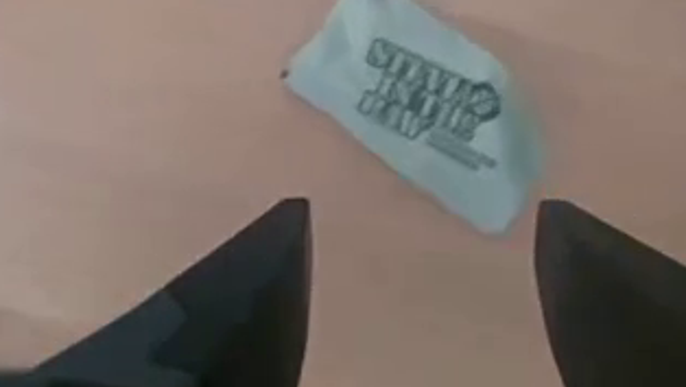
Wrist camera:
the sachet how wide
In centimeters, please.
Answer: approximately 3.4 centimetres
Along its longest axis, how long is the sachet (centimeters)?
Answer: approximately 6.0 centimetres
How far does the camera sit from the sachet (centimeters)?
Answer: approximately 16.2 centimetres
